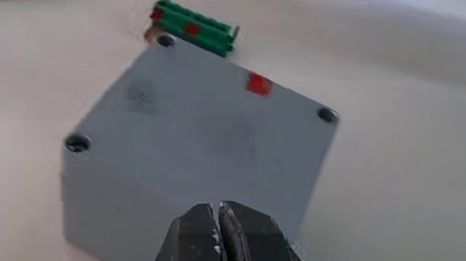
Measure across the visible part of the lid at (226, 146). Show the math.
Actual size ≈ 6.9 cm
Opposite edges: (104, 96), (314, 183)
Size in pixels = sqrt((314 - 104)^2 + (183 - 96)^2) = 227 px
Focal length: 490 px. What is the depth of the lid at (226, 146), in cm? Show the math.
Depth = focal length * actual size / size in pixels = 490 * 6.9 / 227 = 14.9 cm
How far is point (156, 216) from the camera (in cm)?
14.1
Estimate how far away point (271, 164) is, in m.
0.15
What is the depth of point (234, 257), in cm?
7.4
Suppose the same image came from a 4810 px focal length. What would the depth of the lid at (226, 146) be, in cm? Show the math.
Depth = focal length * actual size / size in pixels = 4810 * 6.9 / 227 = 146.2 cm
